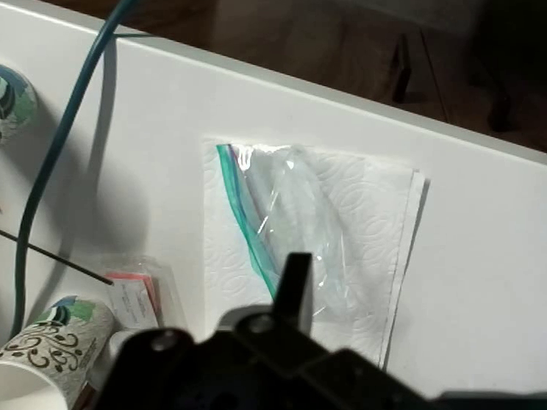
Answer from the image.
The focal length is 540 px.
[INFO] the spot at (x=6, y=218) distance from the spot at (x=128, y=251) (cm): 11.3
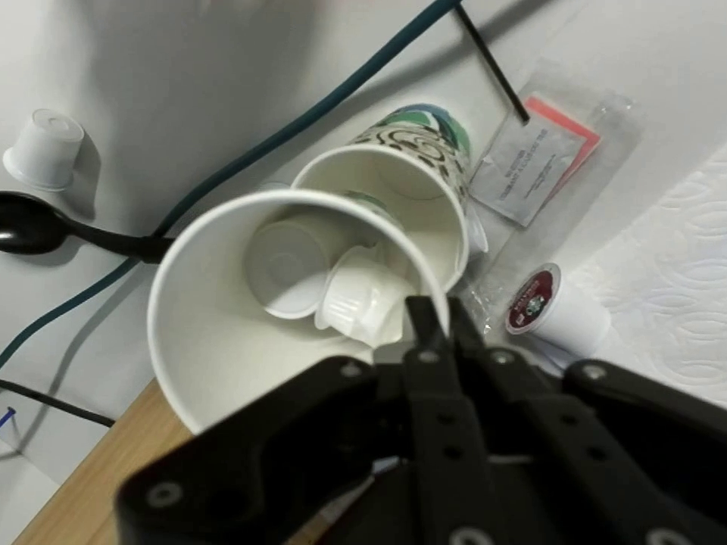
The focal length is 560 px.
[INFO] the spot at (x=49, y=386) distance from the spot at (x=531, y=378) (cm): 65.8
